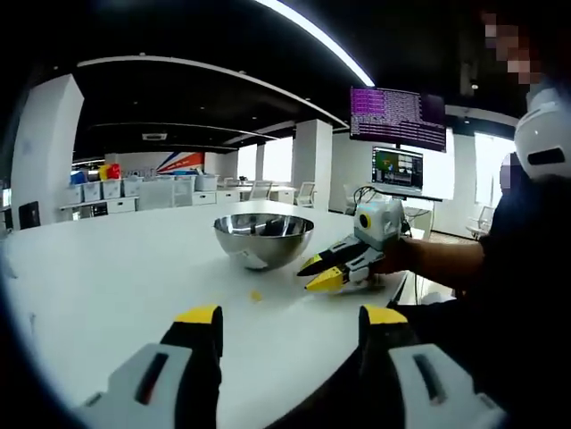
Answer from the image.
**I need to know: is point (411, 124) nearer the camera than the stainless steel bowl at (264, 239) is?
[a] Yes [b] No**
b

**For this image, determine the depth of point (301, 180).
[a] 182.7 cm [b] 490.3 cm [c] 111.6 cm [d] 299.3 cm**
b

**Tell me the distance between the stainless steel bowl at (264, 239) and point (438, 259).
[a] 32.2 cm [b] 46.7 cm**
a

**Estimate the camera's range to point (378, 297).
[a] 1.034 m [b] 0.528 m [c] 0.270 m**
c

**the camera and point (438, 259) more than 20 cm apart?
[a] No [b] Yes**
b

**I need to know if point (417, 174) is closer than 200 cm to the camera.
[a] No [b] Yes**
b

